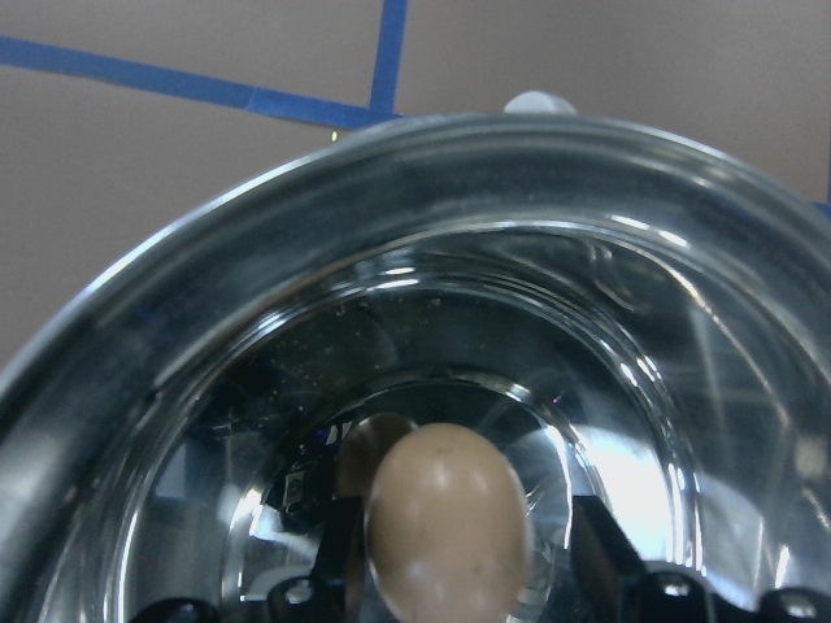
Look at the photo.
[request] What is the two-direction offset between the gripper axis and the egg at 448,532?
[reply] left: 0.4 cm and down: 0.1 cm
